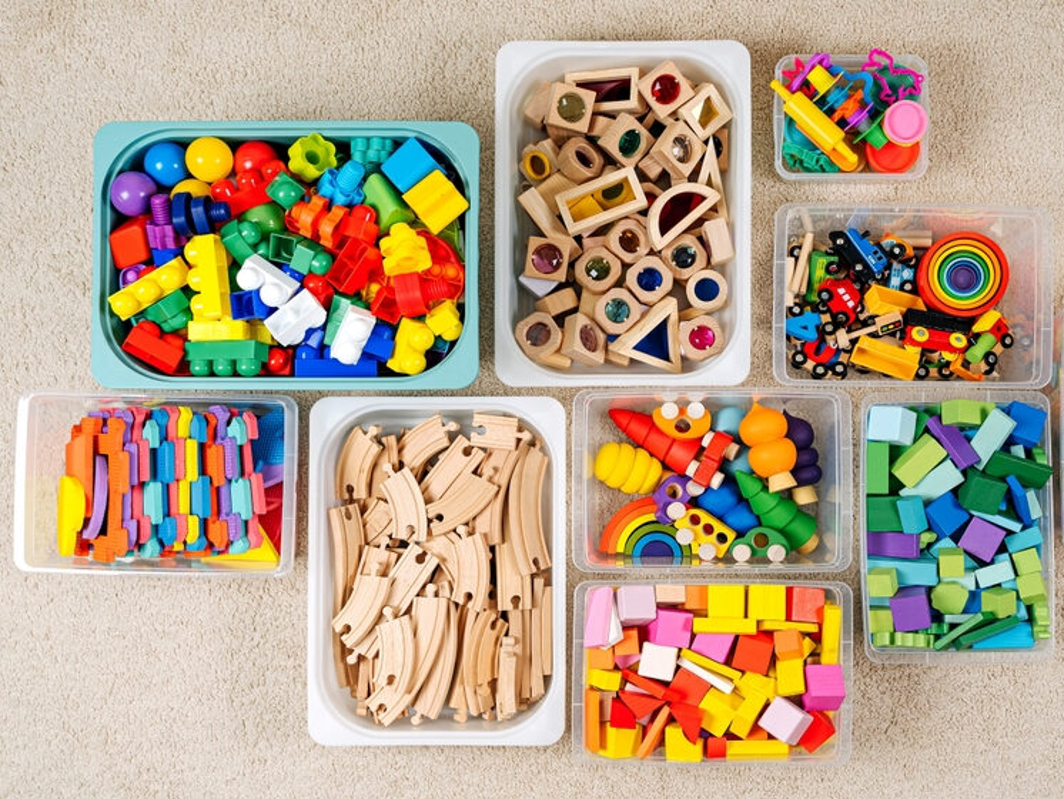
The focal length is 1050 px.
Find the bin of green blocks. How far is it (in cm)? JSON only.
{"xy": [959, 528], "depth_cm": 125.2}
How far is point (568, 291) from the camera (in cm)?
123.0
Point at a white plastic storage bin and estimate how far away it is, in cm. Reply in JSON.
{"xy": [320, 577], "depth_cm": 124.1}
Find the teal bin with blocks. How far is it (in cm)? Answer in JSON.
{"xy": [324, 370], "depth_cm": 117.0}
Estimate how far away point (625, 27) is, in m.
1.30
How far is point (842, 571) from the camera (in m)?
1.28
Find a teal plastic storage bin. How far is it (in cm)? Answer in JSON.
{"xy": [278, 133], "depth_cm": 117.2}
